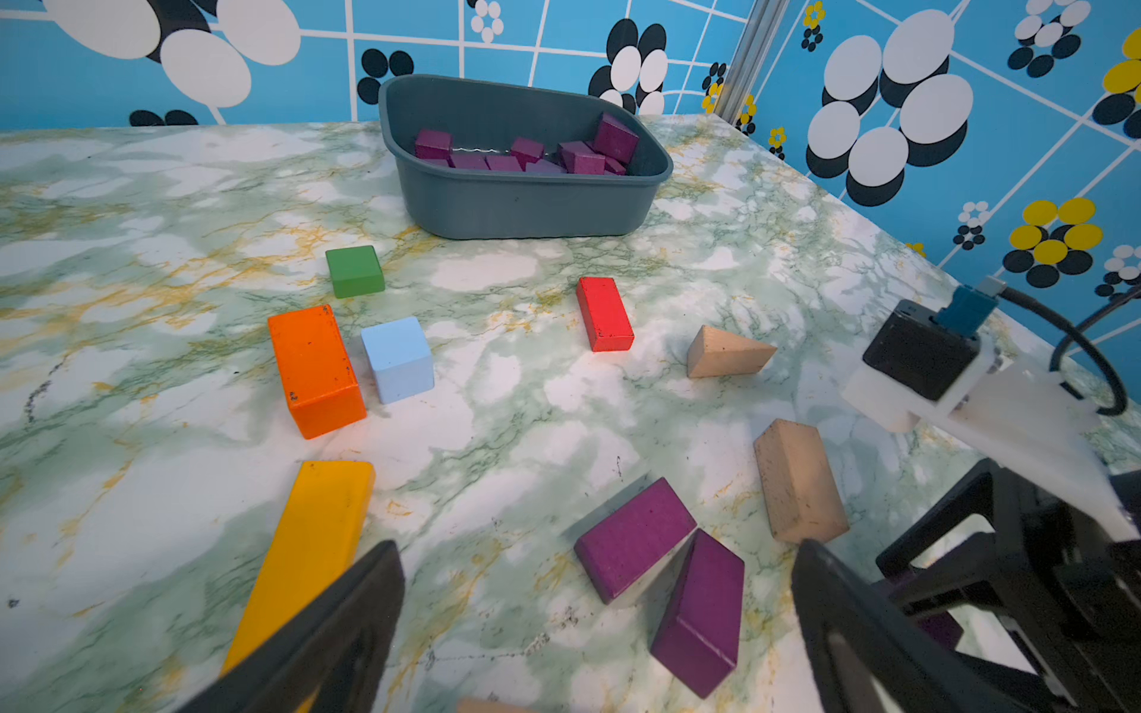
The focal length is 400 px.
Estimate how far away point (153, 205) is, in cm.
27.9
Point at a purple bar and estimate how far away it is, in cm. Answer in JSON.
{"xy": [624, 545], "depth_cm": 19.7}
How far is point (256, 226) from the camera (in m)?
0.290
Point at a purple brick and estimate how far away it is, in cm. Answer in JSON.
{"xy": [699, 632], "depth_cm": 17.2}
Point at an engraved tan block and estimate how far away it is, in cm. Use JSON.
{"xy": [802, 496], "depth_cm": 22.0}
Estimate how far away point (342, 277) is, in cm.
26.0
